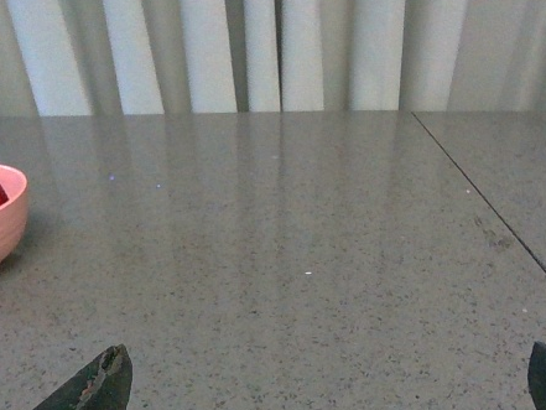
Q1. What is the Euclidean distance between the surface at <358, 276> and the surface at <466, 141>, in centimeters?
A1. 33.7 cm

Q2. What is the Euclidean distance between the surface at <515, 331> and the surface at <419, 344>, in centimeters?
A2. 6.3 cm

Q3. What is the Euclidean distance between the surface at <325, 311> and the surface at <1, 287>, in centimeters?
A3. 22.3 cm

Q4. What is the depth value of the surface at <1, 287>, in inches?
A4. 13.3 in

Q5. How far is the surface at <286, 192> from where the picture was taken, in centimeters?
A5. 47.7 cm

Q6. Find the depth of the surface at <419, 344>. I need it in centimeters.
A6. 28.0 cm

